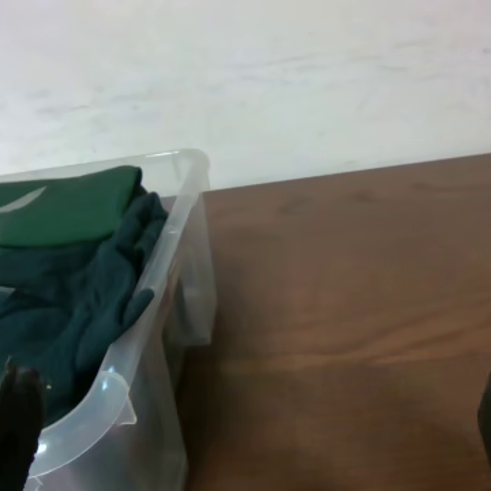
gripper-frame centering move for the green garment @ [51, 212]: 0.139 m left / 0.030 m down
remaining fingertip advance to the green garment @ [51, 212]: 0.200 m
